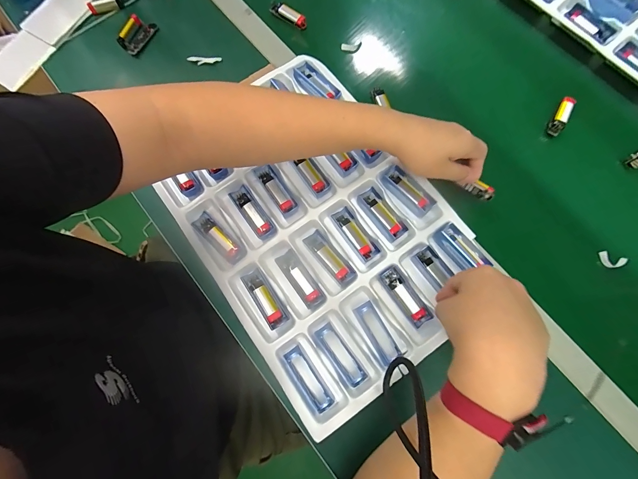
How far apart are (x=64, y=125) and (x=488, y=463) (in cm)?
40.5

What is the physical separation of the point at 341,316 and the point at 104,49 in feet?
1.926

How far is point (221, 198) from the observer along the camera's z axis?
43.1cm

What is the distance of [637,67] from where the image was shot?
0.474m

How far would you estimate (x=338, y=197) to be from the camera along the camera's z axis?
416mm

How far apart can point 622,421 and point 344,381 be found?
1.123ft

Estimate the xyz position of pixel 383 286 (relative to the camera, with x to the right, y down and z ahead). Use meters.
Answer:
(0.085, 0.061, 0.391)

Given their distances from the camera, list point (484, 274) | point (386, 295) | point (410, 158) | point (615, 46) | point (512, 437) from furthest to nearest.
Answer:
point (615, 46)
point (386, 295)
point (410, 158)
point (484, 274)
point (512, 437)

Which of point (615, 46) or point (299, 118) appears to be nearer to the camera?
point (299, 118)

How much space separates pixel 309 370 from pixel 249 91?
325mm

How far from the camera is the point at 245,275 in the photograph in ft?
1.283

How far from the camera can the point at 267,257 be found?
1.318ft

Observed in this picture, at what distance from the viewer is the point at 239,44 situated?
0.545 m

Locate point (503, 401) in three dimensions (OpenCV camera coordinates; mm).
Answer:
(133, 117, 217)

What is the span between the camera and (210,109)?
286 mm

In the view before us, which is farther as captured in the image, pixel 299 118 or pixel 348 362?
pixel 348 362

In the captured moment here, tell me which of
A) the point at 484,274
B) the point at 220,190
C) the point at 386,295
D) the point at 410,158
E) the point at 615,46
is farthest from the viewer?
the point at 615,46

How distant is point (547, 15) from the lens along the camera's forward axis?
51.6 centimetres

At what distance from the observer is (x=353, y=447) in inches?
13.30

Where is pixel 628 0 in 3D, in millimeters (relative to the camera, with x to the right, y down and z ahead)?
(519, -401, 503)

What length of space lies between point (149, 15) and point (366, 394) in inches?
27.91

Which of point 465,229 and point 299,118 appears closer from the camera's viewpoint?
point 299,118
